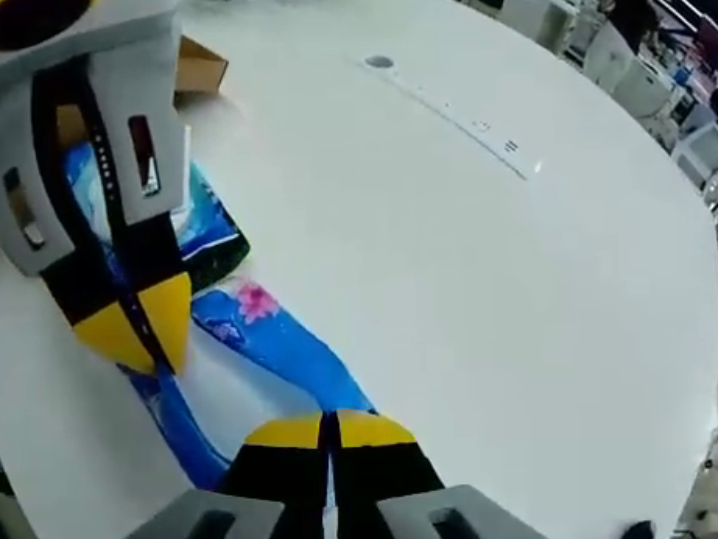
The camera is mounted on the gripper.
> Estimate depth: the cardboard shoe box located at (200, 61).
0.248 m
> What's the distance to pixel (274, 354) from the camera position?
0.155 m
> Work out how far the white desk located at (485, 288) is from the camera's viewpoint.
0.241 m
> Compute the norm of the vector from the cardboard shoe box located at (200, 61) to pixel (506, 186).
0.331 m
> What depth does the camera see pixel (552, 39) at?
2.092 m
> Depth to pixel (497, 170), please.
0.310 m
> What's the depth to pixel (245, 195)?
0.252 m
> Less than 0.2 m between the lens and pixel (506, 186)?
no
